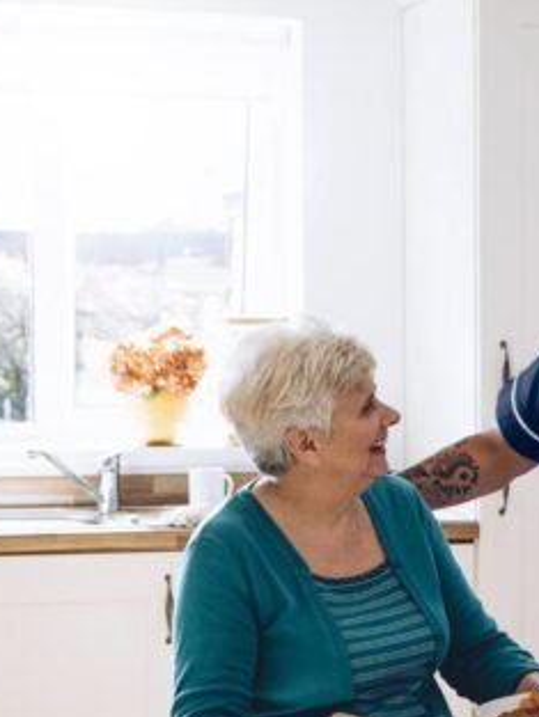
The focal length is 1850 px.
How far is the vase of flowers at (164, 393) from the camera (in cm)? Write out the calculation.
Opposite edges: (168, 325), (168, 446)
Physical size ≈ 28.8 cm
Size in the image = 446 − 325 = 121 px
Depth = focal length × physical size ÷ size in the image = 1850 × 28.8 ÷ 121 = 440.3 cm
